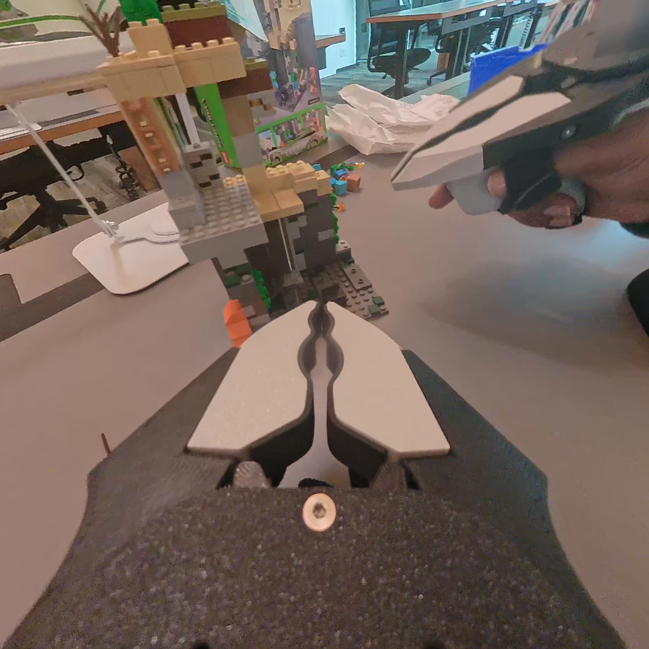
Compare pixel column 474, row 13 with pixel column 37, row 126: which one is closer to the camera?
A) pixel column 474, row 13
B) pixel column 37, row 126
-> B
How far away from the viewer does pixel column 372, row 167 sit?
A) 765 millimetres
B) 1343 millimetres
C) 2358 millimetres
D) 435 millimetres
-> D
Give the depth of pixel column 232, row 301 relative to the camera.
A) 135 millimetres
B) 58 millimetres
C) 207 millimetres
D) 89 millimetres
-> C
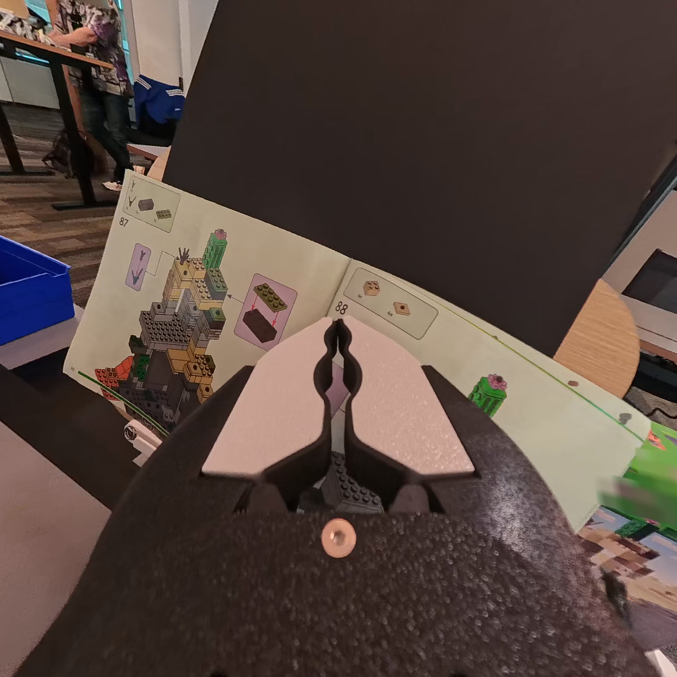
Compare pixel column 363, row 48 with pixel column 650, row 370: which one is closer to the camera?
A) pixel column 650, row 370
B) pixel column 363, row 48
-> B
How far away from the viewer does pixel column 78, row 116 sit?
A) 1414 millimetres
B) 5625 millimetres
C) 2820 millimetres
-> C
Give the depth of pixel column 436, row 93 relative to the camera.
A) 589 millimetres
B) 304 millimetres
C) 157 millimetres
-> C
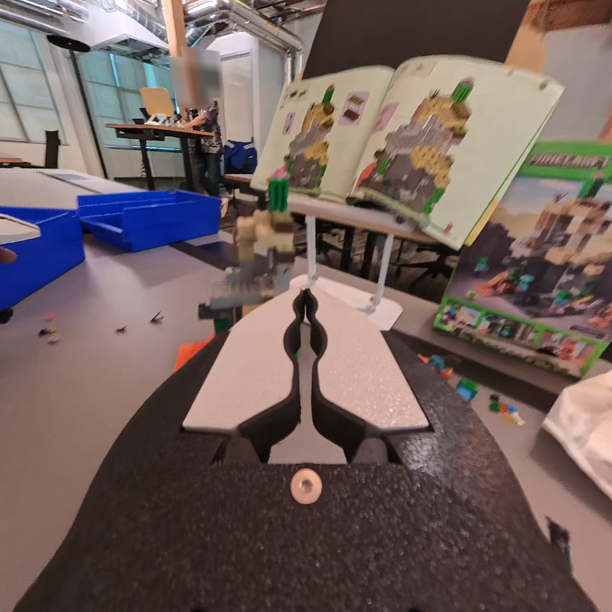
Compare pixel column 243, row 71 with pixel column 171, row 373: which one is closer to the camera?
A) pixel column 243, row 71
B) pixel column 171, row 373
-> B
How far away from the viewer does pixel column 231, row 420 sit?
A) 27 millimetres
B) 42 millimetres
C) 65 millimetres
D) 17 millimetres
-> C
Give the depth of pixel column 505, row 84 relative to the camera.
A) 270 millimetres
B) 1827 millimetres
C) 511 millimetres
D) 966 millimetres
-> A
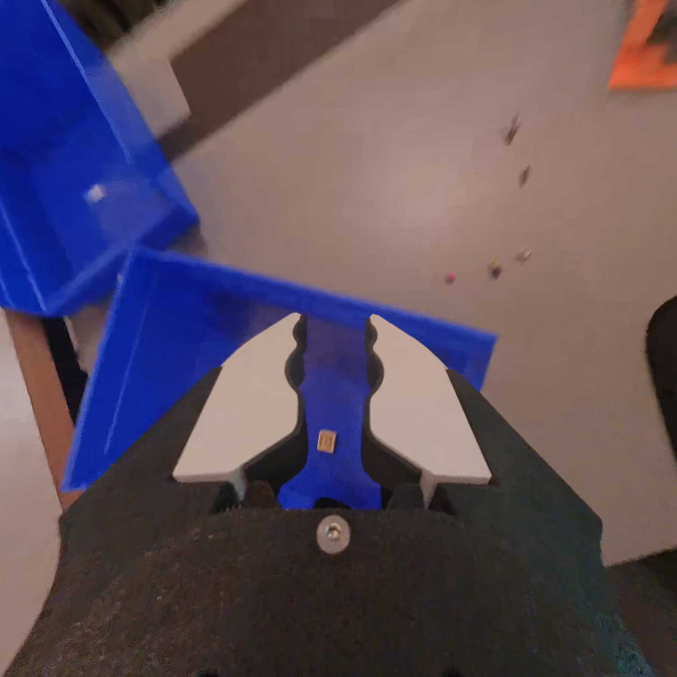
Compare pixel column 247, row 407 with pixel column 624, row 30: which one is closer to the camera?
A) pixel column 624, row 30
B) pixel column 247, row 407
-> B
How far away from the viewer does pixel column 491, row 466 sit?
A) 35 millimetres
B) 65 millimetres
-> B
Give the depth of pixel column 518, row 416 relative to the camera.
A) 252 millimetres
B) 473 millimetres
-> A
